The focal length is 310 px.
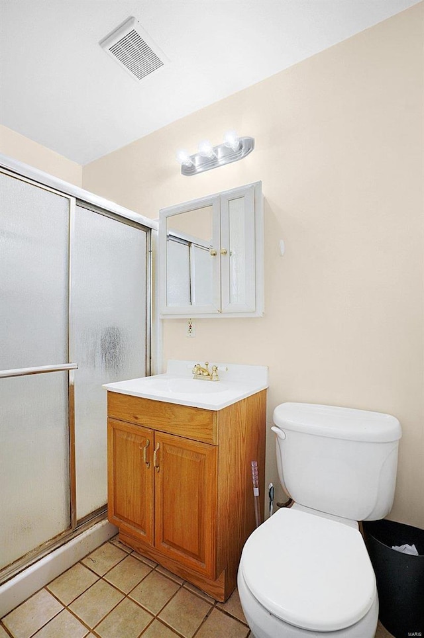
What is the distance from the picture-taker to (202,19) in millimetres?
1421

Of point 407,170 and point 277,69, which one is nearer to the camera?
point 407,170

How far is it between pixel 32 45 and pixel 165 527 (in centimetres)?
240

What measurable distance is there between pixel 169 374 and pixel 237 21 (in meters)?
1.88

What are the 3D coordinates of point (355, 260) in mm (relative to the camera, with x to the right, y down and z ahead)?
(670, -274, 1464)

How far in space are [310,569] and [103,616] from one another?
3.11 feet

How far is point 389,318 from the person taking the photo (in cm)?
138

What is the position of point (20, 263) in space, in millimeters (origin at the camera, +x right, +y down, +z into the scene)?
(-863, -252, 1410)

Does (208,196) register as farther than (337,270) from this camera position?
Yes

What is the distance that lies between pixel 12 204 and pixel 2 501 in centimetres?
129

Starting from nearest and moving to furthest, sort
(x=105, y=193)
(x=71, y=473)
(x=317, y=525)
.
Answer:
1. (x=317, y=525)
2. (x=71, y=473)
3. (x=105, y=193)

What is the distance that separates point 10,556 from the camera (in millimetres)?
1373

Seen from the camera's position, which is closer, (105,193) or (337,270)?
(337,270)

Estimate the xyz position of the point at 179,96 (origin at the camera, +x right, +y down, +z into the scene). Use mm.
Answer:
(-192, -1330, 1869)

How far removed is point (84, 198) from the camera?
5.53ft

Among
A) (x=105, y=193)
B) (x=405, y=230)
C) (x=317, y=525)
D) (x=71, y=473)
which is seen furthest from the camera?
(x=105, y=193)

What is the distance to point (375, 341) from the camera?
1412 millimetres

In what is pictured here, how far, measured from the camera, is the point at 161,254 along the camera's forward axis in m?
1.97

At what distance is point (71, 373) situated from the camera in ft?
5.33

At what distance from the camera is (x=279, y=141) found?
66.5 inches

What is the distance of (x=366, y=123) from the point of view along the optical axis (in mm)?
1456

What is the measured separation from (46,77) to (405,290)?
2.15 metres

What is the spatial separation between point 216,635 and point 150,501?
542 mm
